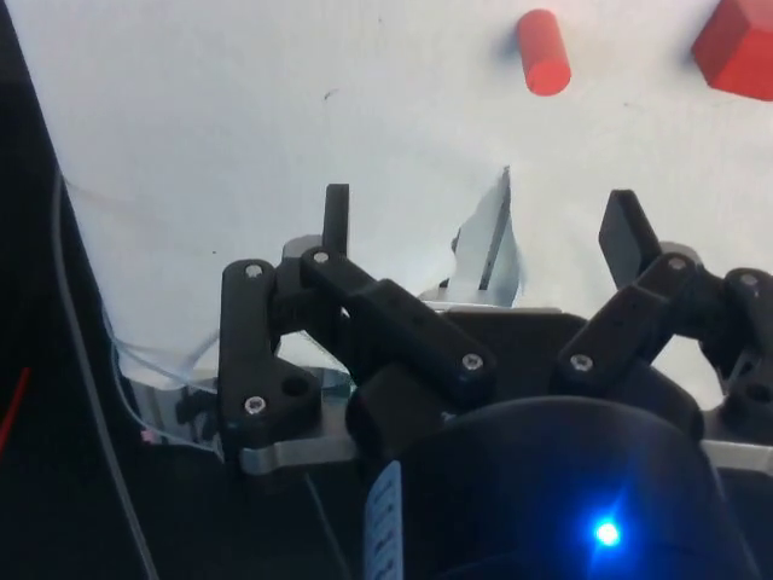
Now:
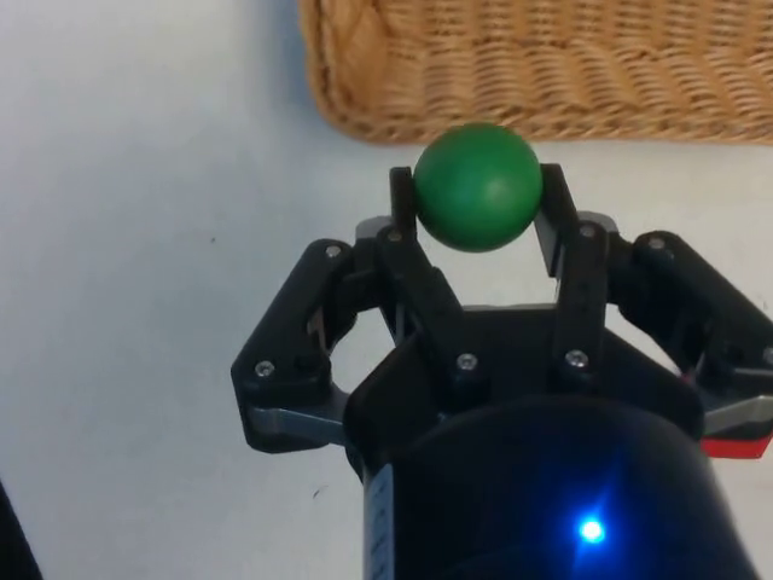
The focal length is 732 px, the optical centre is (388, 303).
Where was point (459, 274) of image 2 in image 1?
out of view
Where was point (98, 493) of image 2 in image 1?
[112, 54]
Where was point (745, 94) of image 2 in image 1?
out of view
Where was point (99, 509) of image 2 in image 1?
[113, 73]
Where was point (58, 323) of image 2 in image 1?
out of view
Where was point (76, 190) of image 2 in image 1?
out of view
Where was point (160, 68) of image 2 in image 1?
out of view
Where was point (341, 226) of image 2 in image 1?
out of view
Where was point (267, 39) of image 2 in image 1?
out of view
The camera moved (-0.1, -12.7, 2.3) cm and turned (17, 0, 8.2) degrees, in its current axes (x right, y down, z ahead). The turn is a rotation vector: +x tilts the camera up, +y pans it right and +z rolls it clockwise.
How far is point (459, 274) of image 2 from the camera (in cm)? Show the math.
In image 1: out of view, so can't triangulate
Estimated depth: about 46.3 cm
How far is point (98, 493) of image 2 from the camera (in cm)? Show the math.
In image 1: (112, 54)
Lens distortion: small
Corrected for the turn = (112, 54) rotated by (-17, 0, -8.2) degrees = (109, 319)
Disparity in y = 319 - 493 = -174 px
Pixels from centre = 319 - 303 = 16 px
Depth = (focal length * move down - pixels from centre * move ahead) / disparity = (732 * (-12.7) - 16 * 2.3) / (-174) = (-9296.4 - 36.8) / (-174) = -9333.2 / (-174) = 53.6 cm
